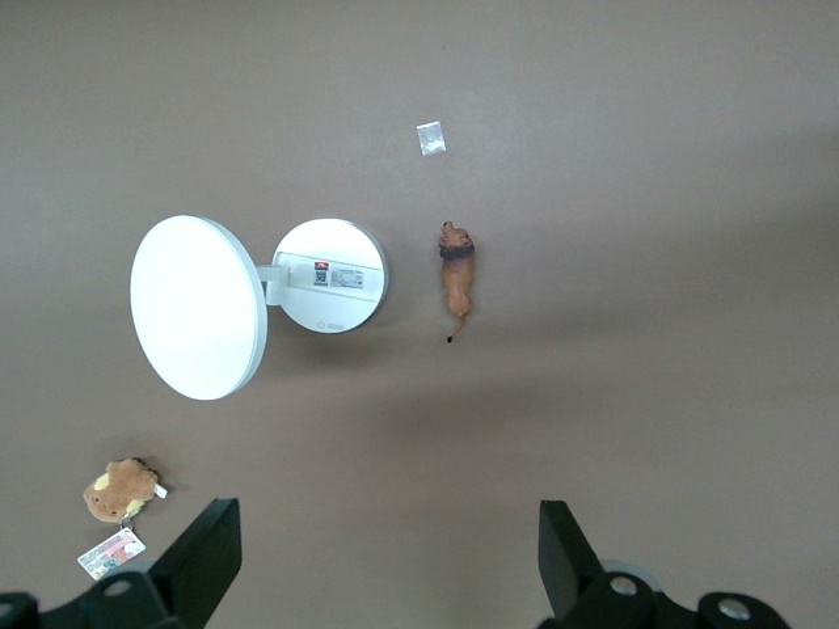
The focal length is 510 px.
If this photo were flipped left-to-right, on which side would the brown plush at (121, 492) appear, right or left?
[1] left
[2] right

[2]

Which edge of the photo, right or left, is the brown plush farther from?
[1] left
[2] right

[2]

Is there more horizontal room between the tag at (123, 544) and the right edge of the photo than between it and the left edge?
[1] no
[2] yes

[2]

